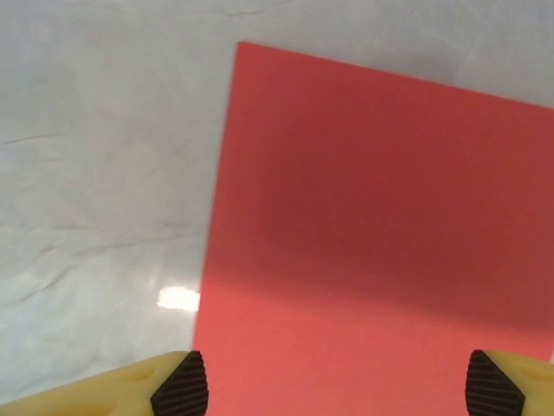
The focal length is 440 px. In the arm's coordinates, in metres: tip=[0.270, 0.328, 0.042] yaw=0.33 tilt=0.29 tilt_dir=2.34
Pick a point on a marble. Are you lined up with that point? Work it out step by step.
Marble: at (106, 37)
Spot straight below the gripper: (347, 316)
Gap right in the image ≈ -0.060 m
Gap up in the image ≈ 0.074 m
Image right, in the arm's axes = (cos(yaw), sin(yaw)) = (cos(0.33), sin(0.33)) = (0.946, 0.324)
Image up, in the arm's axes = (-sin(yaw), cos(yaw)) = (-0.324, 0.946)
Move = gap right · image right + gap up · image up = -0.060 · (0.946, 0.324) + 0.074 · (-0.324, 0.946) = (-0.081, 0.051) m
New position = tip + move = (0.270, 0.328) + (-0.081, 0.051) = (0.189, 0.379) m
Distance to move = √((-0.081)² + 0.051²) = 0.096 m
Lined up (within 0.02 m)? 0.096 ≥ 0.02, so no
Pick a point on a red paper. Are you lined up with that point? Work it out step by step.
Red paper: at (407, 223)
Spot straight below the gripper: (347, 316)
Gap right in the image ≈ 0.015 m
Gap up in the image ≈ 0.026 m
Image right, in the arm's axes = (cos(yaw), sin(yaw)) = (cos(0.33), sin(0.33)) = (0.946, 0.324)
Image up, in the arm's axes = (-sin(yaw), cos(yaw)) = (-0.324, 0.946)
Move = gap right · image right + gap up · image up = 0.015 · (0.946, 0.324) + 0.026 · (-0.324, 0.946) = (0.006, 0.029) m
New position = tip + move = (0.270, 0.328) + (0.006, 0.029) = (0.276, 0.357) m
Distance to move = √(0.006² + 0.029²) = 0.030 m
Lined up (within 0.02 m)? 0.030 ≥ 0.02, so no
